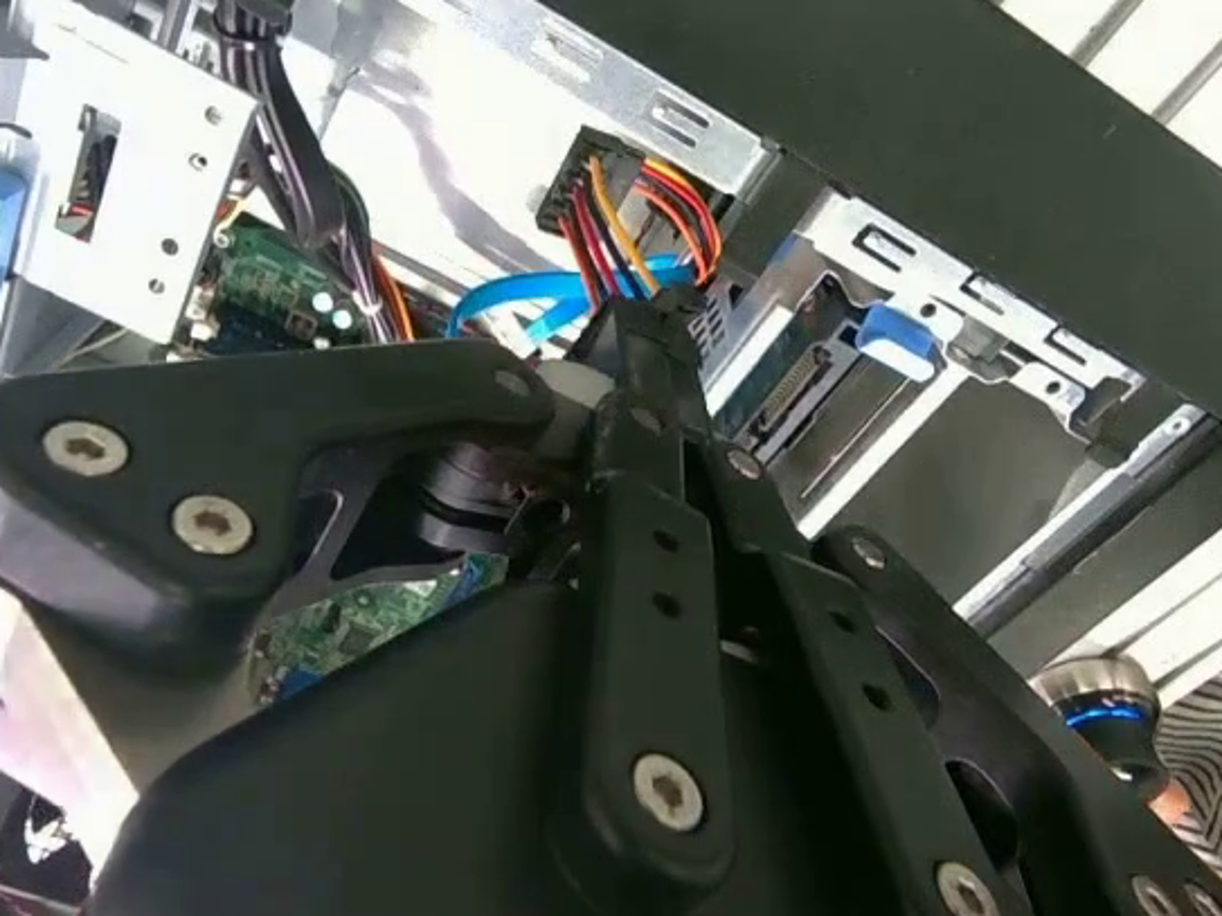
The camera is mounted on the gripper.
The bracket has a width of 1 centimetre.
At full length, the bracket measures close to 2 centimetres.
